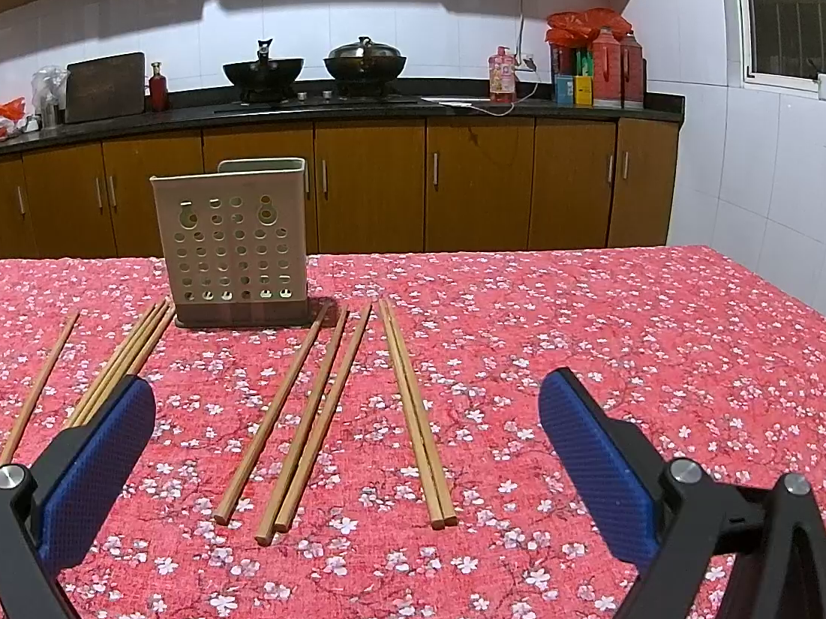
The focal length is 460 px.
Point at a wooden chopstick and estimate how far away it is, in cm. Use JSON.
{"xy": [267, 424], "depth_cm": 28.0}
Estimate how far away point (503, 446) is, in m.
0.258
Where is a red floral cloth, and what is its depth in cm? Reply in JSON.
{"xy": [367, 617], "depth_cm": 15.6}
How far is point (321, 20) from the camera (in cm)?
189.0
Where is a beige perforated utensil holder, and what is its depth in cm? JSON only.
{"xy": [234, 227], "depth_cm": 38.5}
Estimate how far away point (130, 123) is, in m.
1.532
